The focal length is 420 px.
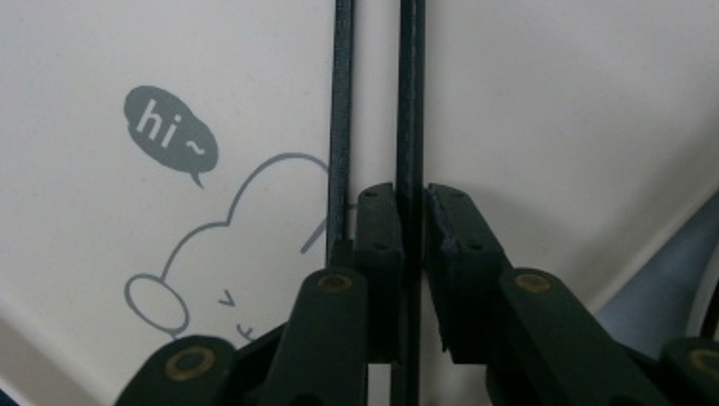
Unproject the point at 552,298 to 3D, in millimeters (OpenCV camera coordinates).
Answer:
(30, 15, 64)

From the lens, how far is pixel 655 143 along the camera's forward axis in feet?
0.318

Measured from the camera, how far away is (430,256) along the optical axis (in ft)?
0.283

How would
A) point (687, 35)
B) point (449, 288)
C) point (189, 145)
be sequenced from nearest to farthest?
point (449, 288)
point (687, 35)
point (189, 145)

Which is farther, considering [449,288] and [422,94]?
[422,94]

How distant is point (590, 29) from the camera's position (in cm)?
9.7

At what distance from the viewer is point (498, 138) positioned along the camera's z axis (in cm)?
10.4

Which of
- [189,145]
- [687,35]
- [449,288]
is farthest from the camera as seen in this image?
[189,145]

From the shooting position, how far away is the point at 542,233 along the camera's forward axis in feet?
0.342

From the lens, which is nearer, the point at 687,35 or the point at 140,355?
the point at 687,35

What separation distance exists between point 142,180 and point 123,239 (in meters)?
0.019

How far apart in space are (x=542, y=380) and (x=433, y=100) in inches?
2.87

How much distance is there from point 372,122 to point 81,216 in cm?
9.2

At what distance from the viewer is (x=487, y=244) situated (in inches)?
2.78

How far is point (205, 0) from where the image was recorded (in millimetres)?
113

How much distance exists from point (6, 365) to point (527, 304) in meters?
0.144

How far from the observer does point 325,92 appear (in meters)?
0.110

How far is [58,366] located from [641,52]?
185 millimetres

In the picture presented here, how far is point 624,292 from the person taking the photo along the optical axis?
0.105m

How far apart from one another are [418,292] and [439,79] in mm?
54

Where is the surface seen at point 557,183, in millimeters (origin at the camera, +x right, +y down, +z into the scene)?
(50, -5, 102)

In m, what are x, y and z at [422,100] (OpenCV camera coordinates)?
(0.016, -0.026, 0.105)
